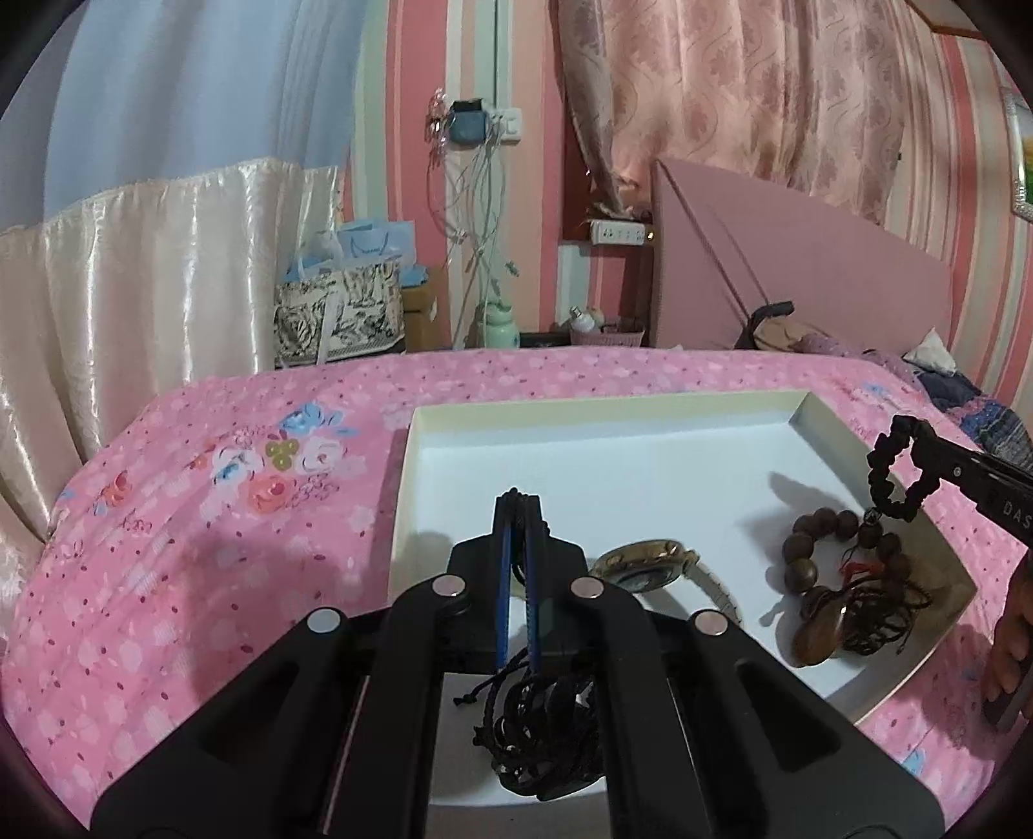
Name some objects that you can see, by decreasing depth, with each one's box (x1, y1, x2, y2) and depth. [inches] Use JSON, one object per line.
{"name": "green bottle", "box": [482, 288, 520, 349], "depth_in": 39.7}
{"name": "white power strip", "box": [589, 219, 646, 247], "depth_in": 36.3}
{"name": "cardboard box", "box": [402, 267, 448, 352], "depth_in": 30.6}
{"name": "black and white bag", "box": [274, 233, 404, 367], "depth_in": 22.6}
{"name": "white box", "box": [389, 390, 976, 830], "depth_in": 9.6}

